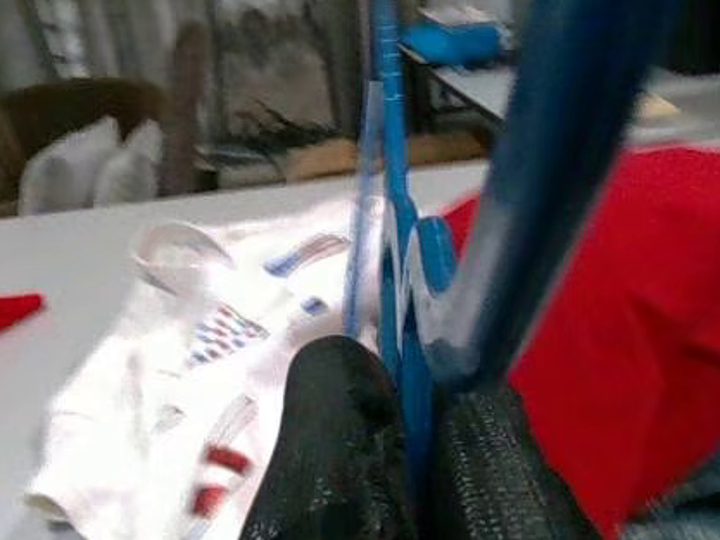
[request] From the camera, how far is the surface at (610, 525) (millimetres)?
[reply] Roughly 218mm
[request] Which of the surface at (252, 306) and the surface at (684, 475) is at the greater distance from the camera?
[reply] The surface at (252, 306)
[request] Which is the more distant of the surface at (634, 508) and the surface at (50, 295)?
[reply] The surface at (50, 295)
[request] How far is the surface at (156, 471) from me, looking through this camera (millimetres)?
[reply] Roughly 277mm
